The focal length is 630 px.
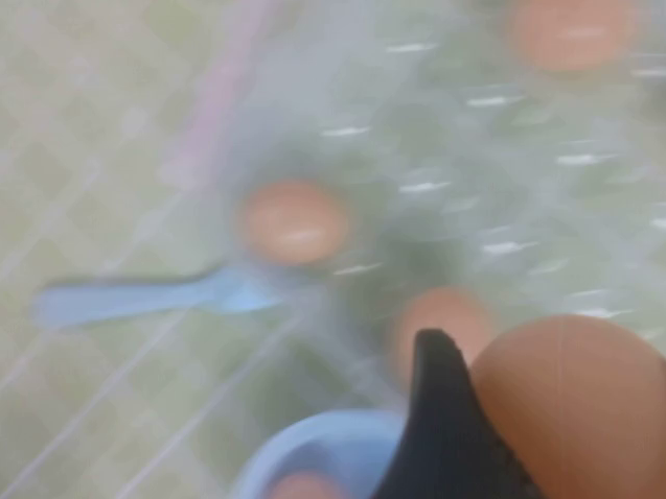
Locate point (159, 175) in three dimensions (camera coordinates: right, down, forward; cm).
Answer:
(-10.3, -4.4, 37.4)

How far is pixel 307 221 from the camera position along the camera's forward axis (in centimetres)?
31.5

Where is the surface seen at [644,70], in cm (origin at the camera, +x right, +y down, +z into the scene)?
(14.8, -8.6, 30.7)

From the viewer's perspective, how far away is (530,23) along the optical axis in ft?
1.060

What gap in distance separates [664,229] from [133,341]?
283 mm

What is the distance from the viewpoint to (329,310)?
33.7cm

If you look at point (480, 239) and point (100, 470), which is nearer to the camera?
point (480, 239)

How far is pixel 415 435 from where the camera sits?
7.8 centimetres

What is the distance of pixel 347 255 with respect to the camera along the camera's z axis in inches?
13.11

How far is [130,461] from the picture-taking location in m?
0.355

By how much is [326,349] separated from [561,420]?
235 millimetres

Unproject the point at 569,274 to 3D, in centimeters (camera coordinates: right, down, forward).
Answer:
(11.2, 1.2, 30.3)

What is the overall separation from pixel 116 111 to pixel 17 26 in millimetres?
100

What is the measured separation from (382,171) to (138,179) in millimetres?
149

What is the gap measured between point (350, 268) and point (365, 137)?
7.1cm

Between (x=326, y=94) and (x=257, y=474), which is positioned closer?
(x=257, y=474)

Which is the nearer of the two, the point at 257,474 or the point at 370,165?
the point at 257,474

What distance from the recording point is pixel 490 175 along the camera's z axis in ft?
1.043

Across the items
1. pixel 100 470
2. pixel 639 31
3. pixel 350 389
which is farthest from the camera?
pixel 100 470

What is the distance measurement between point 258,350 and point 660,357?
25.2 cm

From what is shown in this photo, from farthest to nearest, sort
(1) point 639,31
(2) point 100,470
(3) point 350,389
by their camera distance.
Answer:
(2) point 100,470
(3) point 350,389
(1) point 639,31

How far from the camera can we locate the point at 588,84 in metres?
0.313

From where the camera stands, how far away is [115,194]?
1.248 feet
